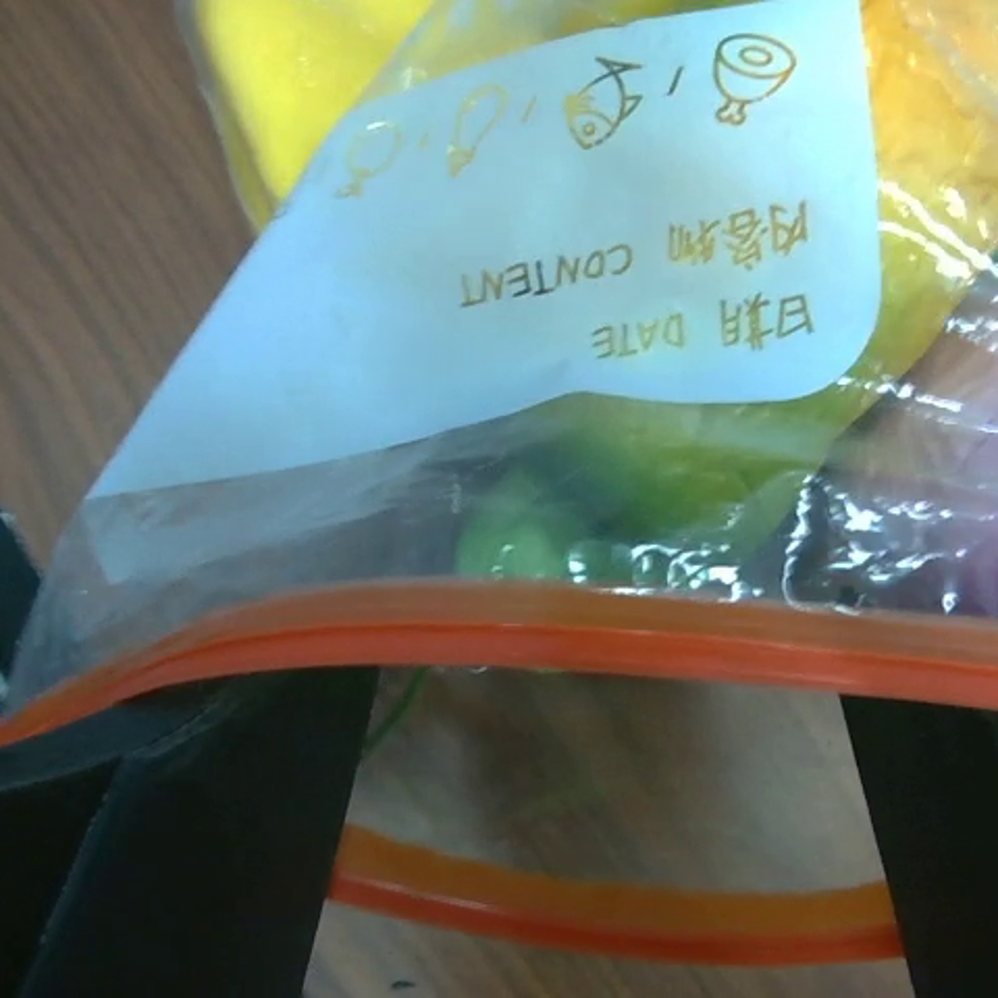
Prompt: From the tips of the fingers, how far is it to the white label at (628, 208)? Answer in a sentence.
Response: Measured at the fingertips, my distance to the white label at (628, 208) is 6.9 cm.

